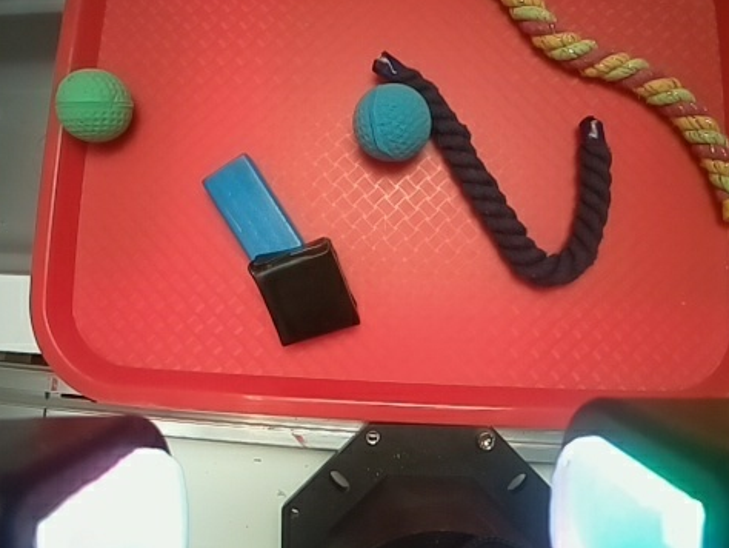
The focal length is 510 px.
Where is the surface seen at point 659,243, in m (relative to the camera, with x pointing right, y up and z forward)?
(0.171, 0.017, 0.292)

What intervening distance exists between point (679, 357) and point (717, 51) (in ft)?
0.625

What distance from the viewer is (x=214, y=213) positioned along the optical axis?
299mm

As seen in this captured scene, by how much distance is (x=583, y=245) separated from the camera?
0.282 meters

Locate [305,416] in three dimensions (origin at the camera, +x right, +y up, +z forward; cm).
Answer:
(-3.3, -7.8, 28.0)

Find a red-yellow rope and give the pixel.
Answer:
(599,57)

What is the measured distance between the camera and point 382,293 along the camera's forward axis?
294 mm

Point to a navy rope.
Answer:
(502, 223)

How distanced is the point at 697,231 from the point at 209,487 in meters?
0.320

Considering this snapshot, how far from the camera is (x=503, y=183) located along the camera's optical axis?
29.6 cm

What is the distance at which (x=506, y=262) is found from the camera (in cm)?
29.3

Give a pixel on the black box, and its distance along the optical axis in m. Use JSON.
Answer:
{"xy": [305, 291], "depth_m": 0.264}

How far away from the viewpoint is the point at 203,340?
29.4 centimetres

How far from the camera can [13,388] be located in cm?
29.6

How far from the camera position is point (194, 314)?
0.968ft

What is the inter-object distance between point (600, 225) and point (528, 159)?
0.056 m

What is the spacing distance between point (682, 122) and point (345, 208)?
20.1 cm

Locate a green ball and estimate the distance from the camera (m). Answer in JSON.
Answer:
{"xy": [94, 103], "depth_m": 0.272}

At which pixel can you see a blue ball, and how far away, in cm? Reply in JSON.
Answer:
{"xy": [391, 123], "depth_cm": 26.5}

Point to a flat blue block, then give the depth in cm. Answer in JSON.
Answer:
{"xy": [248, 205], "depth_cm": 28.2}
